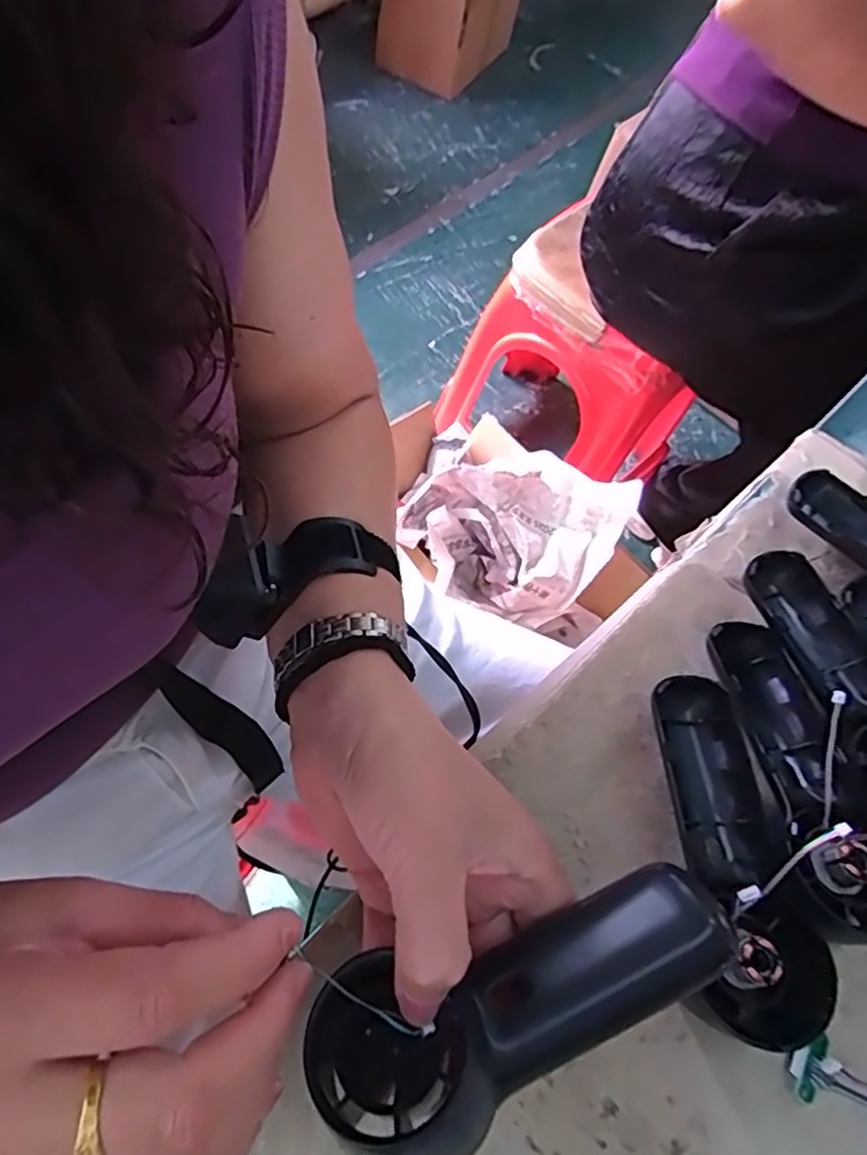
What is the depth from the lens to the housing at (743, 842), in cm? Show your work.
Opposite edges: (713, 680), (779, 1052)
Actual size across the view ≈ 17.6 cm
Size in pixels = √((779 − 713)² + (1052 − 680)²) = 378 px
Focal length ≈ 670 px
Depth = focal length × actual size ÷ size in pixels = 670 × 17.6 ÷ 378 = 31.2 cm
